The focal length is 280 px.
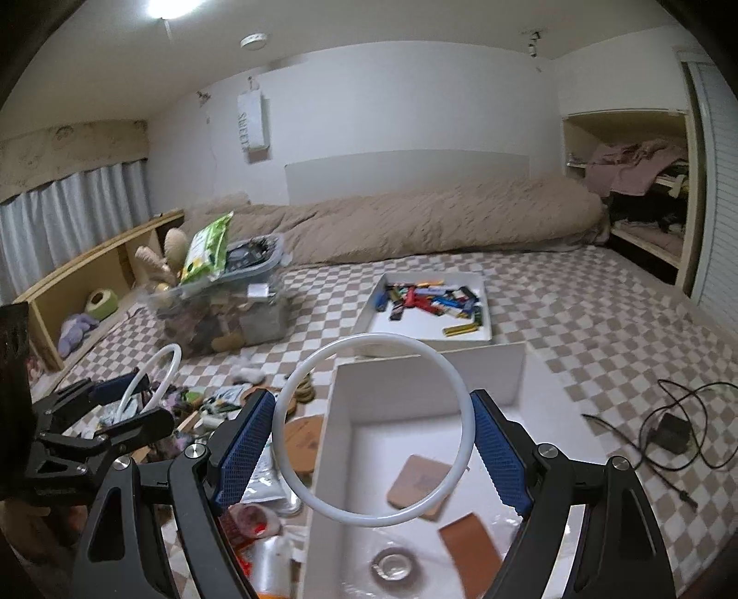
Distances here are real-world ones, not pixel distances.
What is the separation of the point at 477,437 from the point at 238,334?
634mm

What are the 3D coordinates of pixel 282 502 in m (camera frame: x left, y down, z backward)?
(0.106, 0.219, -0.276)

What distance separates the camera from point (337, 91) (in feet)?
3.120

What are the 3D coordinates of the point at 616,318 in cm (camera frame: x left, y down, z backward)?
(-59.7, 0.2, -50.6)

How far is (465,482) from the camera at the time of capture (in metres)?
0.291

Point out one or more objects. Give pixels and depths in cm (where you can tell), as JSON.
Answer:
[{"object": "box", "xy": [485, 364], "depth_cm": 35.3}, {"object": "small glass jar", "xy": [392, 565]}]

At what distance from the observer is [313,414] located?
0.430 meters

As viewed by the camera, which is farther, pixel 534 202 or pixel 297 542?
pixel 534 202

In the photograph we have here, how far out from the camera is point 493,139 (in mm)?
1027

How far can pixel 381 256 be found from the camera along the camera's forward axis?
0.987 metres

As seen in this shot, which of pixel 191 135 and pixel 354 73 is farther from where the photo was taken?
pixel 191 135

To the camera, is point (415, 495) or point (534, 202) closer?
point (415, 495)

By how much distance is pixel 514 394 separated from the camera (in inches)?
14.73

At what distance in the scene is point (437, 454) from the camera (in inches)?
13.23

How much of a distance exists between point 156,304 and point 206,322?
138 mm

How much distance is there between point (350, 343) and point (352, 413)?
287 mm

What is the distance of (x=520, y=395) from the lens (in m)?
0.364

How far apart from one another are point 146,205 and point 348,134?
116.8cm
